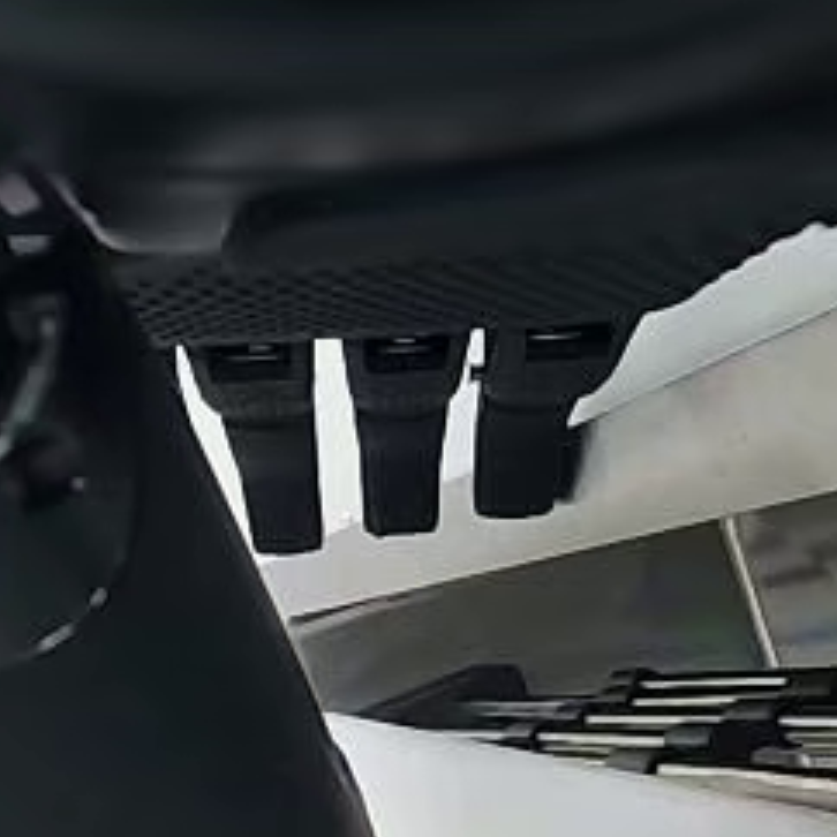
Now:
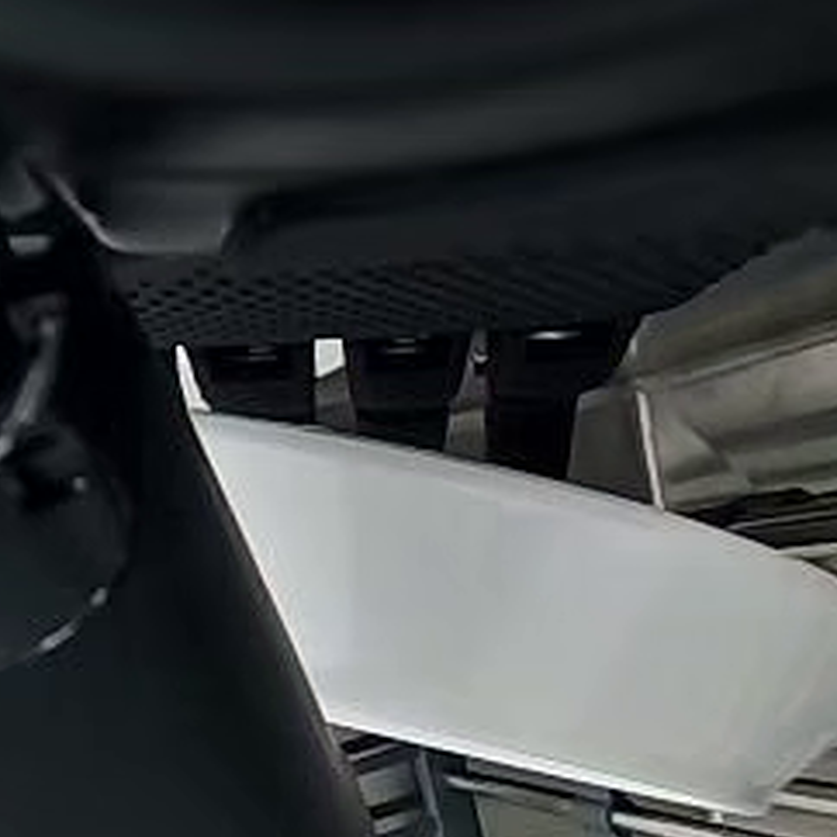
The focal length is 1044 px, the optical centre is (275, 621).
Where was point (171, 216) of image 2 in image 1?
on the gripper
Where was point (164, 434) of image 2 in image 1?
on the gripper
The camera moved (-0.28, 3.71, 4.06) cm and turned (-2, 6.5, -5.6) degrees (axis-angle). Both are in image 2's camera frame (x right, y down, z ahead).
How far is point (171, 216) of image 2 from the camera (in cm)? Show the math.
Match in image 1: it moves with the camera, so can't triangulate
Depth ~ 5.8 cm
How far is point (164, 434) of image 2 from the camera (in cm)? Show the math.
Match in image 1: it moves with the camera, so can't triangulate
Depth ~ 6.4 cm
